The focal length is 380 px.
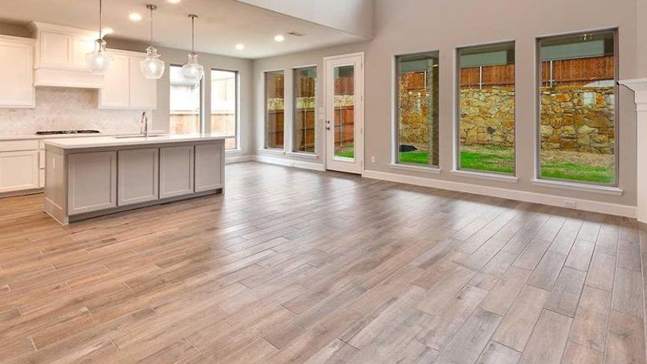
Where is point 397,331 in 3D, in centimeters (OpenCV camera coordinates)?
(39, 80, 213)

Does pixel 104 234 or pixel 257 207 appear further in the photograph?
pixel 257 207

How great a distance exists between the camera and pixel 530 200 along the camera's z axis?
554 cm

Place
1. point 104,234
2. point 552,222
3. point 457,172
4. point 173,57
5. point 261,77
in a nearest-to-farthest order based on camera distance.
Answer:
point 104,234 → point 552,222 → point 457,172 → point 173,57 → point 261,77

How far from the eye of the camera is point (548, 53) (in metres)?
5.36

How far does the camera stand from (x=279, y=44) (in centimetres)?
755

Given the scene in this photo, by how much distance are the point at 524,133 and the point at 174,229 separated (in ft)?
15.8

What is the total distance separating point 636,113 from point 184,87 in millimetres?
7741

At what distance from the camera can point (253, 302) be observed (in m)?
2.40

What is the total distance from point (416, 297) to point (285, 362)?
41.4 inches

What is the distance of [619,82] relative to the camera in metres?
4.48

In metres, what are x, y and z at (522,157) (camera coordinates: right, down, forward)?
(2.82, -0.36, 5.61)

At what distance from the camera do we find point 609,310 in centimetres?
244

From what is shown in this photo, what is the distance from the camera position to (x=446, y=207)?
16.7ft

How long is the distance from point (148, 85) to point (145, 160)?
300 cm

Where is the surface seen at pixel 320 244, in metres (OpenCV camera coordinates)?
(-0.04, 0.56, 3.52)

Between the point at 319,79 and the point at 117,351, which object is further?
the point at 319,79

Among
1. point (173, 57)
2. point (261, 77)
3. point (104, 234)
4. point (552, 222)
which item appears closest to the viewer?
point (104, 234)

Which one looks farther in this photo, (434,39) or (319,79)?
(319,79)

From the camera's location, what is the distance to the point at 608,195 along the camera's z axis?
4949 mm

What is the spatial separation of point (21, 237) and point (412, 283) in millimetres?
3671

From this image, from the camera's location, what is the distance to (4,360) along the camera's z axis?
1761 millimetres

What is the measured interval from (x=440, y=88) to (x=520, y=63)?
1178 mm
